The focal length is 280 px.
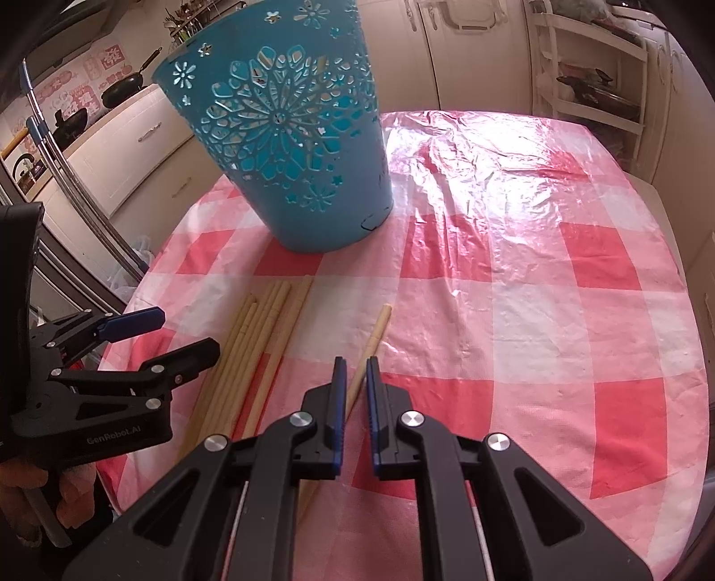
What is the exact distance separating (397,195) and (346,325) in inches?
4.57

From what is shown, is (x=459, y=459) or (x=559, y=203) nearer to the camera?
(x=459, y=459)

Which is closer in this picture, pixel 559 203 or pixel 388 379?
pixel 388 379

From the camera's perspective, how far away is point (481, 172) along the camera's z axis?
0.195m

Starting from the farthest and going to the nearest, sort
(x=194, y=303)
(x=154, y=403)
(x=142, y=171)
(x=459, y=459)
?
(x=142, y=171)
(x=194, y=303)
(x=154, y=403)
(x=459, y=459)

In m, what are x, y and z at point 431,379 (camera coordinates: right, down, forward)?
(0.034, 0.037, 0.120)

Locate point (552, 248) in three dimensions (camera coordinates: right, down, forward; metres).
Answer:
(0.122, -0.032, 0.138)

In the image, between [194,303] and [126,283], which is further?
[126,283]

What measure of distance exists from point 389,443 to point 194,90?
0.162m

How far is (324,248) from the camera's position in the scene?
0.602 ft

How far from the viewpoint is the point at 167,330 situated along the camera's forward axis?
188 mm

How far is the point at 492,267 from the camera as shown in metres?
0.144

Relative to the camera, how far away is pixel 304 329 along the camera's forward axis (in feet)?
0.510

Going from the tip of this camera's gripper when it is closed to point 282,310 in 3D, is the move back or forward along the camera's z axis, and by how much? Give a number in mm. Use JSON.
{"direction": "forward", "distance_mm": 38}

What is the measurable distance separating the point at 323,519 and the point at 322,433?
5.9 cm

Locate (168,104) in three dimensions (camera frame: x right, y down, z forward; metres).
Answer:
(-0.850, -0.879, 0.774)

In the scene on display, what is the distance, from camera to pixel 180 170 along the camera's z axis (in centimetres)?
99.5

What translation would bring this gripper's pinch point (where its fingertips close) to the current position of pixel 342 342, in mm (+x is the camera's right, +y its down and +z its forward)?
(-9, -14, 15)

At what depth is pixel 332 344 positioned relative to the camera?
0.476 feet

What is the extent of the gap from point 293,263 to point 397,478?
156mm

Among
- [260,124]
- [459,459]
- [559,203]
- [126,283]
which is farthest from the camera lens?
[126,283]

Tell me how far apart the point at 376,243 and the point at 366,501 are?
150 mm

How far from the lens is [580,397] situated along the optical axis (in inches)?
3.52

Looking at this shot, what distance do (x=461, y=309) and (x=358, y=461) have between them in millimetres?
90

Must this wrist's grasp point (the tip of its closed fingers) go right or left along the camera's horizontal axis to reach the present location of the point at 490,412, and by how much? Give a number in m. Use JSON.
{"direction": "right", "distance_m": 0.057}

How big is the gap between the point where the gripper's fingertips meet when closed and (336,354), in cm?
1.8

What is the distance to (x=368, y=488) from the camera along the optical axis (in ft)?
0.320
